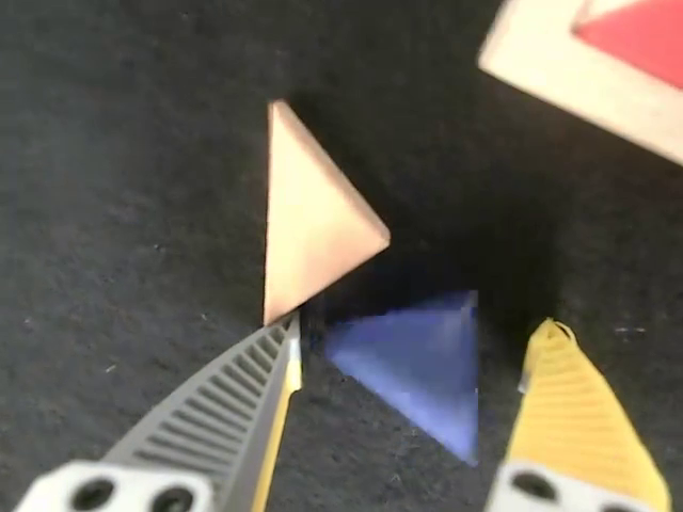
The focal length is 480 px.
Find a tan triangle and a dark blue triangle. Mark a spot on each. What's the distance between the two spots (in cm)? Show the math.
Tan triangle: at (311, 224), depth: about 10.1 cm
Dark blue triangle: at (416, 368), depth: about 11.0 cm
Offset in the image plane: about 4.0 cm
Depth offset = 11.0 - 10.1 = 0.9 cm
Straight-line distance = sqrt(offset in the image plane^2 + depth offset^2) = sqrt(4.0^2 + 0.9^2) = 4.1 cm
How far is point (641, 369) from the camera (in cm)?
11.6
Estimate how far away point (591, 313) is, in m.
0.111
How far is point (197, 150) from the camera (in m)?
0.101
